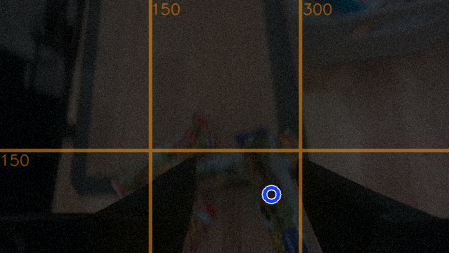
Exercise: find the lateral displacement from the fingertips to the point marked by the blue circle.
Just about 32 millimeters right.
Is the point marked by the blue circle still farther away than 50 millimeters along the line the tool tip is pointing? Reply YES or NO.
YES
